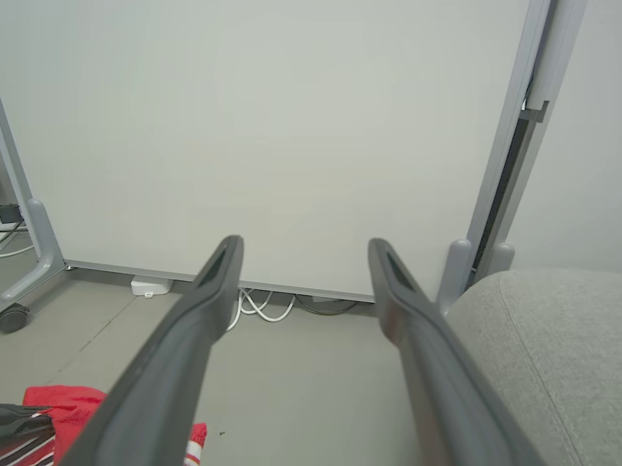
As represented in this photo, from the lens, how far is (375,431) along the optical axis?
0.528 metres

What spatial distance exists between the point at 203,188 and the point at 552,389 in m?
0.614

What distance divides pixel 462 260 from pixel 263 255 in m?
0.416

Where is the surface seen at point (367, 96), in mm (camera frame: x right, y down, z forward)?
(94, -227, 527)

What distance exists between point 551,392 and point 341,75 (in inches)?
19.34

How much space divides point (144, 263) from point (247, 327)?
0.298 m

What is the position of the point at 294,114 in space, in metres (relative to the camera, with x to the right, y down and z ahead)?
(-0.030, -0.208, 0.556)

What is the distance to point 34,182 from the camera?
702mm

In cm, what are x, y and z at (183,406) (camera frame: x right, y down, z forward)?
(-2.7, 3.6, 6.5)

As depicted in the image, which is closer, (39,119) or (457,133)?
(457,133)

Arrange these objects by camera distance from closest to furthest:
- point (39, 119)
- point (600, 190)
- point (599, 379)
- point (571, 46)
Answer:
point (599, 379) → point (571, 46) → point (600, 190) → point (39, 119)

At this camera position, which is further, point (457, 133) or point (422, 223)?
point (422, 223)

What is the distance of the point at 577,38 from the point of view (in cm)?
44.6

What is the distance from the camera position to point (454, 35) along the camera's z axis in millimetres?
469

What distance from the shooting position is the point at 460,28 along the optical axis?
1.522 feet

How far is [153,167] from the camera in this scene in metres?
0.642

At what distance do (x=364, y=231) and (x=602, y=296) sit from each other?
0.394 m

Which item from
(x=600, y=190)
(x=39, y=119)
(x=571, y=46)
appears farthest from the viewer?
(x=39, y=119)

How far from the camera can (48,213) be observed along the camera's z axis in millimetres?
736

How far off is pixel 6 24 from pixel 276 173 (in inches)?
22.47

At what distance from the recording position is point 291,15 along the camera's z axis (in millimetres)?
486

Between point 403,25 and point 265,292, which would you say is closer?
point 403,25

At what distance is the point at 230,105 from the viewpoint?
563mm
